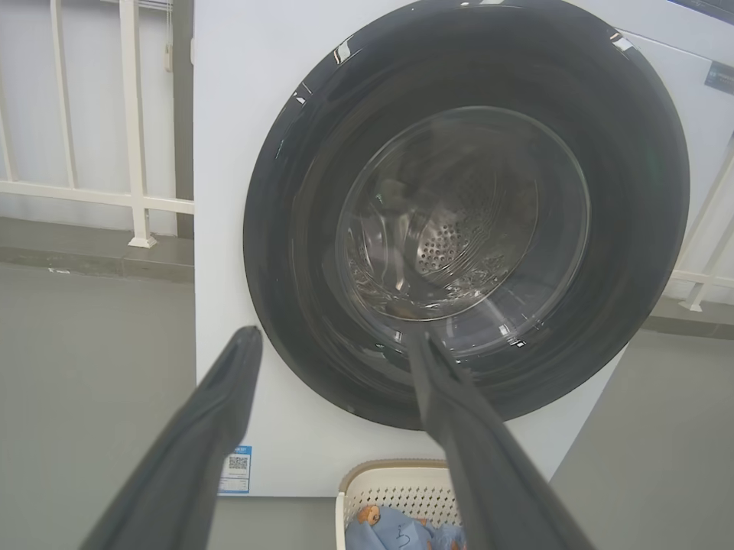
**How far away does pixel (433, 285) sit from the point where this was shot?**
19.4 inches

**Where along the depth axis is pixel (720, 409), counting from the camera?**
41.3 inches

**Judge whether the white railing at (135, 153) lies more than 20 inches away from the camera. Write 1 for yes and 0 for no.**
1

